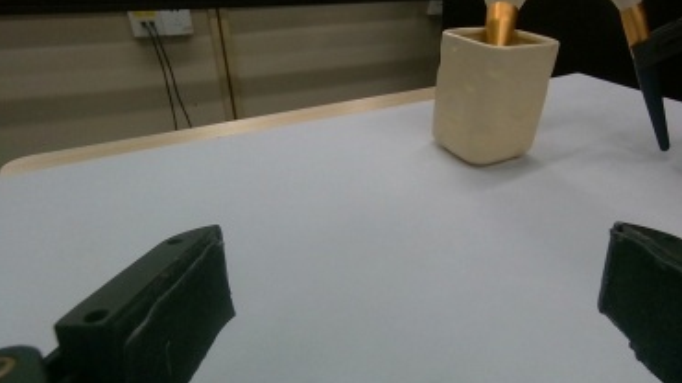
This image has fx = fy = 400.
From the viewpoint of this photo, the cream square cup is 12.8 in away.
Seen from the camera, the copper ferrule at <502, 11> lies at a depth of 14.3 in.
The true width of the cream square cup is 3.8 in.
